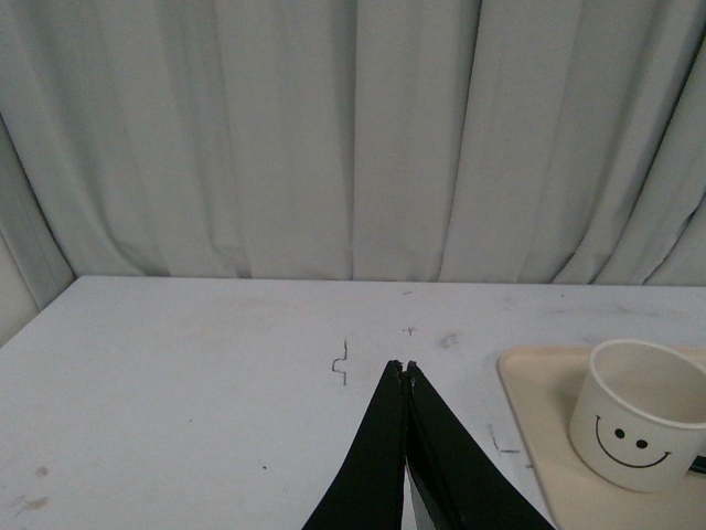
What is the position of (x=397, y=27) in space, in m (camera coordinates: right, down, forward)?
(0.044, -0.237, 0.425)

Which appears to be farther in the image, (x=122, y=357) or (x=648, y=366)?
(x=122, y=357)

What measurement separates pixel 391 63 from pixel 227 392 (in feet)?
1.219

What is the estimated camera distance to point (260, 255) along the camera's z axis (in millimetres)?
594

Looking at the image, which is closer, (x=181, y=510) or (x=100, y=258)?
(x=181, y=510)

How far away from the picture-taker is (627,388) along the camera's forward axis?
0.394m

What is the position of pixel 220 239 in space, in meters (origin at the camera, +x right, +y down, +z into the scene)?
(-0.176, -0.043, 0.585)

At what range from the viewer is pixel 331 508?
0.198 ft

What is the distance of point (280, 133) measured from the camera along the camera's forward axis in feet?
1.600

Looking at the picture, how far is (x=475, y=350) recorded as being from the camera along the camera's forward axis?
0.497m

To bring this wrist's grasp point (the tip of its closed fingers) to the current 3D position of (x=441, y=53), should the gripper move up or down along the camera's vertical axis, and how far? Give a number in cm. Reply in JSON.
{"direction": "up", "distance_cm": 24.0}

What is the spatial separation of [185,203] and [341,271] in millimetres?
218

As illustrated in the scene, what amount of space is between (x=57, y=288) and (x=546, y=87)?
0.657m

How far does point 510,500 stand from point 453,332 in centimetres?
47.4

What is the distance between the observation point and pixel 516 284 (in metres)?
0.614

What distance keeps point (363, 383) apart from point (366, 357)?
40mm

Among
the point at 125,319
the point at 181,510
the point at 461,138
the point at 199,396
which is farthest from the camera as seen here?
the point at 125,319

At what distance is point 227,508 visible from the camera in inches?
13.45

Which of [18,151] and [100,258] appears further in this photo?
[100,258]

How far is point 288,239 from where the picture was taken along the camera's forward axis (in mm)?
575

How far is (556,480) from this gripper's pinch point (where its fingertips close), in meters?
0.337

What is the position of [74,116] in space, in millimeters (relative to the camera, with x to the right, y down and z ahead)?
(-313, -174, 490)

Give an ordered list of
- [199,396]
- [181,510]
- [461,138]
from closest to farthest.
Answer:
[181,510], [199,396], [461,138]

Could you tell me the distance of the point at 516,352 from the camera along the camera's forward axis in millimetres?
483

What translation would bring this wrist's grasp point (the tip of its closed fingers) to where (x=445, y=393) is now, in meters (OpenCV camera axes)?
(0.084, 0.102, 0.341)

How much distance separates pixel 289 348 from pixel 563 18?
436 mm

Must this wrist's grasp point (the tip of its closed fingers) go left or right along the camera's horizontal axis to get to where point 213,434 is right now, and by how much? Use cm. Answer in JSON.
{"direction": "left", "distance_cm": 13.7}
